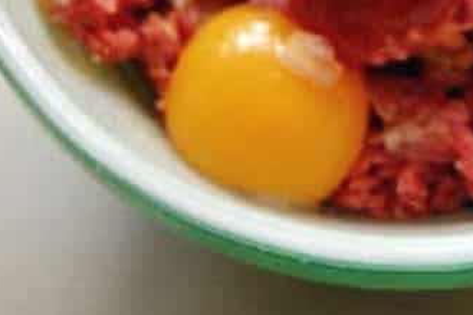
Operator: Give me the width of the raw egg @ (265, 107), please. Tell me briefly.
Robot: 0.039 metres
